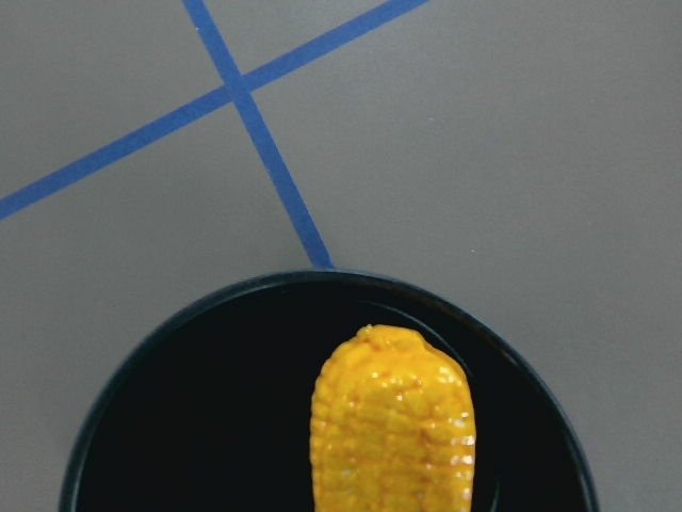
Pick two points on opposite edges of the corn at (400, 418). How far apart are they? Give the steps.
Real span ≈ 5.4 cm
Opposite edges: (310, 418), (474, 418)
Apparent span = 474 - 310 = 164 px
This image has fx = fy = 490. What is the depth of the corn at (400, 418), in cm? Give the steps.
Depth = focal length × real span / apparent span = 490 × 5.4 / 164 = 16.1 cm
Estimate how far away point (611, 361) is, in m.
0.236
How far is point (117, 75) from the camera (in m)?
0.261
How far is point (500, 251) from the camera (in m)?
0.243
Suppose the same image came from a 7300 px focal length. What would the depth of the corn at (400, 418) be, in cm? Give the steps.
Depth = focal length × real span / apparent span = 7300 × 5.4 / 164 = 240.4 cm
